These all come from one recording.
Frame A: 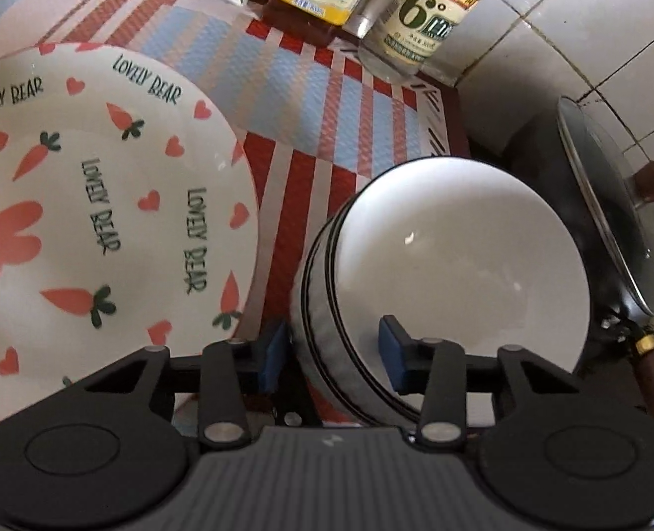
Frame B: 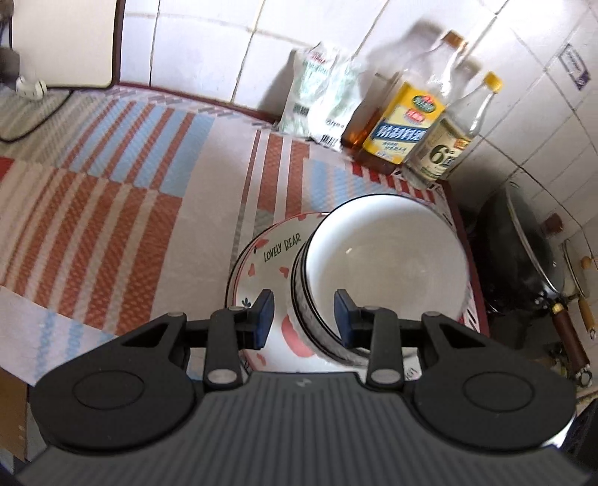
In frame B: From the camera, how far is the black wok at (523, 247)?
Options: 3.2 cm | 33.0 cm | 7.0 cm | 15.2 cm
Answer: 33.0 cm
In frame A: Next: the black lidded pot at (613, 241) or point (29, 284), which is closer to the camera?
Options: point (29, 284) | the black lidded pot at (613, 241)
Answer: point (29, 284)
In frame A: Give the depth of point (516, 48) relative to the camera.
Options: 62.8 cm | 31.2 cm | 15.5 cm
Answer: 31.2 cm
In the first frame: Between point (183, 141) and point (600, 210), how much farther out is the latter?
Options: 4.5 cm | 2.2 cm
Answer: 4.5 cm
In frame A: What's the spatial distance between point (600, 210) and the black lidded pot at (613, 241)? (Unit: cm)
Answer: 2.5 cm
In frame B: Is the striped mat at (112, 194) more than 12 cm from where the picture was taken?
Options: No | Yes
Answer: Yes
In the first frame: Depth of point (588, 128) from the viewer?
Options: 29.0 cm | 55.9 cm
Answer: 29.0 cm
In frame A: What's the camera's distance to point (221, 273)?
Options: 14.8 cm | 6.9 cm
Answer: 14.8 cm
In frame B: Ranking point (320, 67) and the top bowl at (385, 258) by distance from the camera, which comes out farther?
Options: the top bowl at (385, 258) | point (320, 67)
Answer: point (320, 67)
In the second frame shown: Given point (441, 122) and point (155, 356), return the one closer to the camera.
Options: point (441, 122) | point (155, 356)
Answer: point (155, 356)
